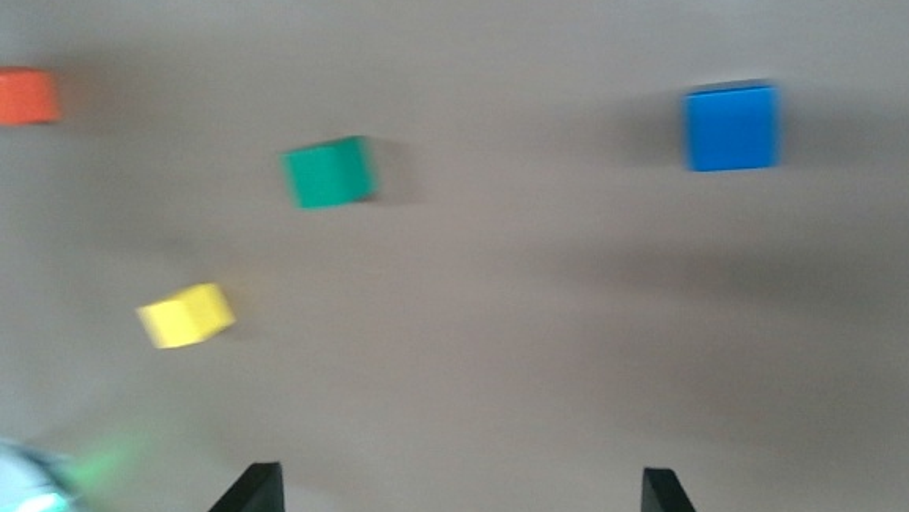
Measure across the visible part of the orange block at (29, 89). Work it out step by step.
Physical size ≈ 5.6 cm
Edge pixels: (29, 68), (29, 123)
Size in pixels = 123 - 68 = 55 px
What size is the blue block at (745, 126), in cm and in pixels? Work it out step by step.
Physical size ≈ 5.4 cm
Edge pixels: (686, 130), (778, 125)
Size in pixels = √((778 - 686)² + (130 - 125)²) = 92 px
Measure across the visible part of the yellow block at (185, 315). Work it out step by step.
Physical size ≈ 5.3 cm
Edge pixels: (177, 294), (197, 342)
Size in pixels = √((197 - 177)² + (342 - 294)²) = 52 px
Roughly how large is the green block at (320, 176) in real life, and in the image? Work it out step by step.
Physical size ≈ 7.1 cm
Edge pixels: (290, 184), (373, 164)
Size in pixels = √((373 - 290)² + (184 - 164)²) = 85 px
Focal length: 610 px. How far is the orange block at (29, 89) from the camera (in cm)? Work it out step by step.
Distance = focal length × physical size / size in pixels = 610 × 5.6 / 55 = 62.1 cm
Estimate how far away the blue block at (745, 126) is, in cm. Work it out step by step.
Distance = focal length × physical size / size in pixels = 610 × 5.4 / 92 = 35.8 cm
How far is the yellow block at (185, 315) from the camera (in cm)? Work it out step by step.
Distance = focal length × physical size / size in pixels = 610 × 5.3 / 52 = 62.2 cm
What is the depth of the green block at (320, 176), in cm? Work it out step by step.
Distance = focal length × physical size / size in pixels = 610 × 7.1 / 85 = 51.0 cm
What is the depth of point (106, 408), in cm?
81.6
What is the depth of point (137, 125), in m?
0.61
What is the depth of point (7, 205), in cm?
73.6
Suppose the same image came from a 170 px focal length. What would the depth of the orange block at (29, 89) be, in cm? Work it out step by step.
Distance = focal length × physical size / size in pixels = 170 × 5.6 / 55 = 17.3 cm
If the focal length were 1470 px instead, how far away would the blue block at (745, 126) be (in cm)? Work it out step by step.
Distance = focal length × physical size / size in pixels = 1470 × 5.4 / 92 = 86.3 cm
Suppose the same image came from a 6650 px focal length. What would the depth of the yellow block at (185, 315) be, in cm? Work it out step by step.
Distance = focal length × physical size / size in pixels = 6650 × 5.3 / 52 = 677.8 cm
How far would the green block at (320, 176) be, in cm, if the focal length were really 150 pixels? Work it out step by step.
Distance = focal length × physical size / size in pixels = 150 × 7.1 / 85 = 12.5 cm
